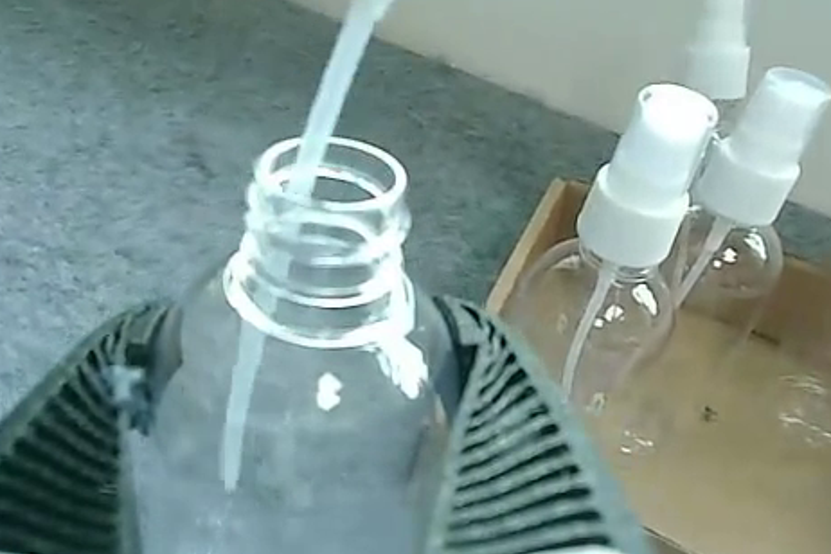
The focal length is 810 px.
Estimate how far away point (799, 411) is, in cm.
31.0
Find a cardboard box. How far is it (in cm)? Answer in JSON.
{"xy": [752, 509], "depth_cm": 27.1}
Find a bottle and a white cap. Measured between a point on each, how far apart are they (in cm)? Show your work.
Bottle: pixel (288, 479), depth ≈ 10.1 cm
White cap: pixel (637, 204), depth ≈ 19.1 cm
Offset across the image ≈ 8.3 cm
Depth offset = 19.1 − 10.1 = 9.0 cm
Distance = √(offset across the image² + depth offset²) = √(8.3² + 9.0²) = 12.2 cm
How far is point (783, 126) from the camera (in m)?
0.218
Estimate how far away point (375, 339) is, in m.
0.100
